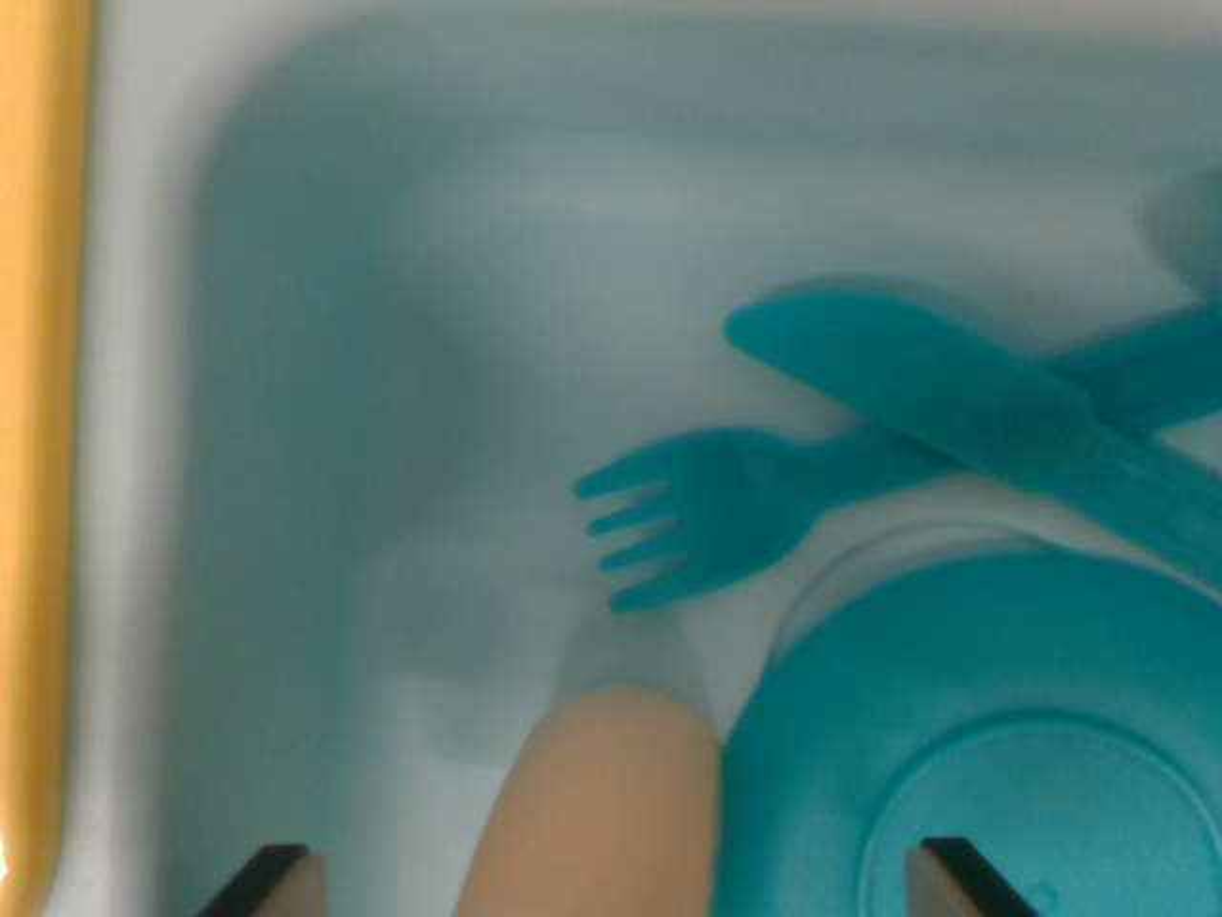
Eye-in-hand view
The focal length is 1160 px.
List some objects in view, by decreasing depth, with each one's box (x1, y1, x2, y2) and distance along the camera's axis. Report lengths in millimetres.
- teal plastic fork: [575, 306, 1222, 611]; 179 mm
- teal plastic knife: [726, 290, 1222, 586]; 172 mm
- teal plastic plate: [714, 552, 1222, 917]; 171 mm
- white plastic tub: [52, 2, 1222, 915]; 168 mm
- beige rounded object: [454, 688, 720, 917]; 138 mm
- yellow plastic edge: [0, 0, 92, 917]; 114 mm

